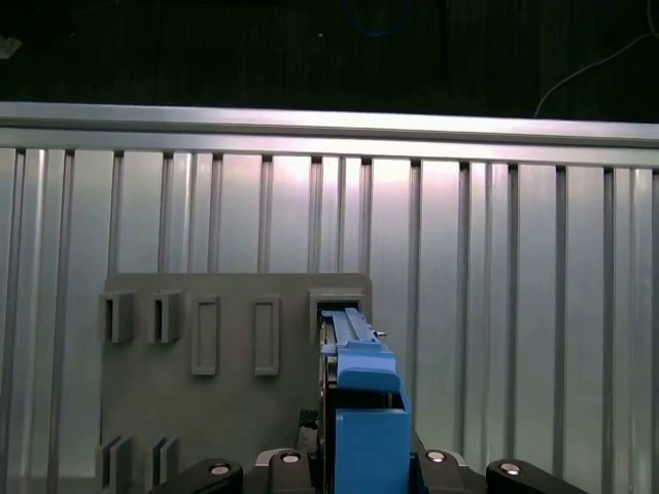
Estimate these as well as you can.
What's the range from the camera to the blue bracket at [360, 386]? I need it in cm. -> 11 centimeters
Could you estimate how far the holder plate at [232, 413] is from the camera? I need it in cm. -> 31 centimeters
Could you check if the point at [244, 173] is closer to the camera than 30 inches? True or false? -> true
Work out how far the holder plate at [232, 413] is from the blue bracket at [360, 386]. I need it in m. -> 0.23 meters
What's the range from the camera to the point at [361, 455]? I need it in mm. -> 105 millimeters
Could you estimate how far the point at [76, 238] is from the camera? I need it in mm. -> 319 millimeters
